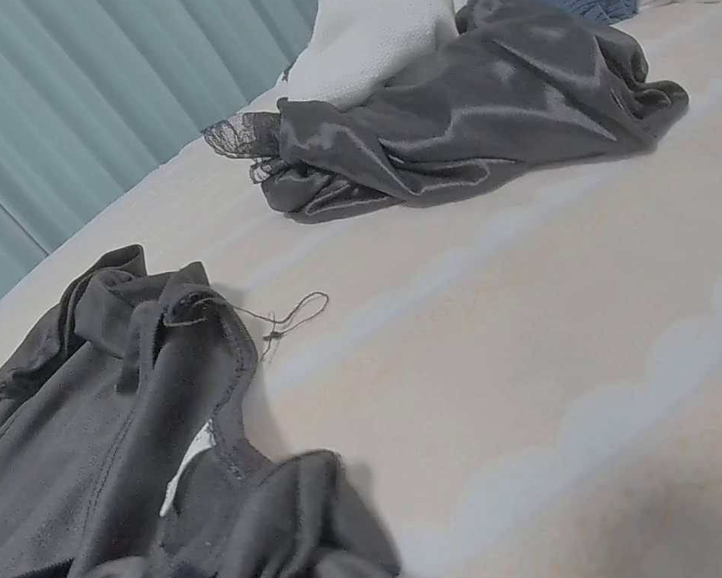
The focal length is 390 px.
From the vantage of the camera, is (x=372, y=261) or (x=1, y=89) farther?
(x=1, y=89)

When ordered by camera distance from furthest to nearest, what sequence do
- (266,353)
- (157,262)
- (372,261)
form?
(157,262)
(372,261)
(266,353)

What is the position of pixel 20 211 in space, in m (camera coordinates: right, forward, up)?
(-1.271, 1.136, 0.367)

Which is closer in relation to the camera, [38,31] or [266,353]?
[266,353]

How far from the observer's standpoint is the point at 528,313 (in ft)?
0.38

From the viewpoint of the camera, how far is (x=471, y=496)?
0.264 feet

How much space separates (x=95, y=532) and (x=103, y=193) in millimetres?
1530

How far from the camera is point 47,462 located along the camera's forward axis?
0.13 meters

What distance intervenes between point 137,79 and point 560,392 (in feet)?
5.01

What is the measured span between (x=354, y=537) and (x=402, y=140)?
0.533 feet

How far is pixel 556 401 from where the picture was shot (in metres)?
0.09

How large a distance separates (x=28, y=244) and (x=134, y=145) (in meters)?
0.61

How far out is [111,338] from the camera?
0.549 feet

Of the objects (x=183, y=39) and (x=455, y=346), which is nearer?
(x=455, y=346)

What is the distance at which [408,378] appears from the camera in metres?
0.11

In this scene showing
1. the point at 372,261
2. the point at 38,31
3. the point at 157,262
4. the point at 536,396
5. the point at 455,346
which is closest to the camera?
the point at 536,396

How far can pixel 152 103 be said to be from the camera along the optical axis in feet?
3.97

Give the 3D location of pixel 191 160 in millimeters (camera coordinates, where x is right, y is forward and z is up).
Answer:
(-312, 707, 261)

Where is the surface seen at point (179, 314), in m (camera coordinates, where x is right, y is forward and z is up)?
(-0.067, 0.137, -0.008)

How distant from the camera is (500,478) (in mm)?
82

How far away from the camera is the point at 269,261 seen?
8.04 inches

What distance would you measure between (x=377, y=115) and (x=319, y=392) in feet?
0.48

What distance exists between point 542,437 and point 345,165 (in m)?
0.15
